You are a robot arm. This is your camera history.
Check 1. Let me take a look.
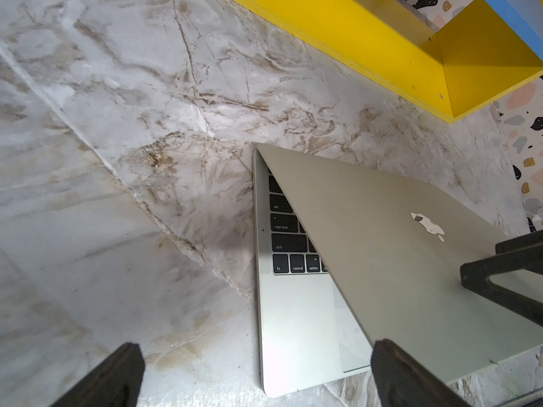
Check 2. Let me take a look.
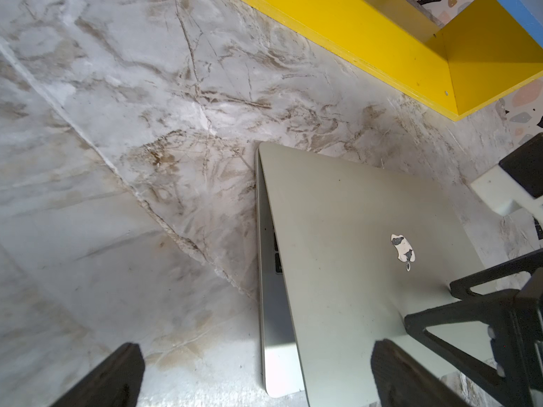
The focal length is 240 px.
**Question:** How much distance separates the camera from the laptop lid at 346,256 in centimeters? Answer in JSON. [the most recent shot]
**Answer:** {"value_cm": 20.6}

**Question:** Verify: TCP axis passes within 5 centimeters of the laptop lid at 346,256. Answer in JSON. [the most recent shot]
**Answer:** {"value": false}

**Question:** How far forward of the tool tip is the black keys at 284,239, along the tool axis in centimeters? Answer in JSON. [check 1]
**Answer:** {"value_cm": 13.5}

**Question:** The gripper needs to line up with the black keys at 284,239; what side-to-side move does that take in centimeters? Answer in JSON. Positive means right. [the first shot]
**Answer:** {"right_cm": 2.5}

